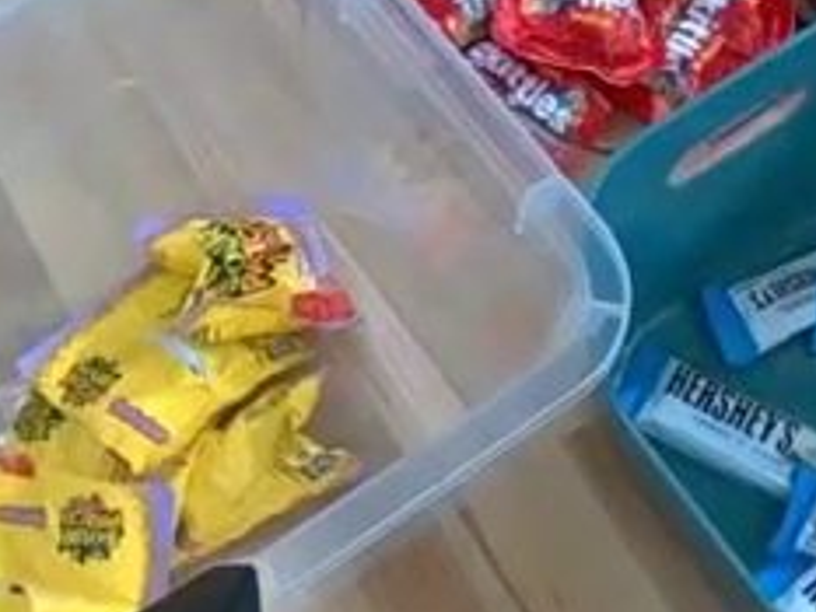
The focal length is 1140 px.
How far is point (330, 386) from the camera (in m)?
0.432
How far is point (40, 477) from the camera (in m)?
0.401
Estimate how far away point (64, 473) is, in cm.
40.1
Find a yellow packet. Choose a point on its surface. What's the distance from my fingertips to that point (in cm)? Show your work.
Where the fingertips would meet: at (573, 607), depth ≈ 10.9 cm
Yellow packet: at (257, 470), depth ≈ 39.7 cm
Ahead = object depth − fingertip depth = 39.7 − 10.9 = 28.8 cm
Right of the fingertips ≈ -8.2 cm
Down from the fingertips ≈ 0.1 cm
Straight-line distance = √(ahead² + right² + down²) = √(28.8² + (-8.2)² + 0.1²) = 29.9 cm
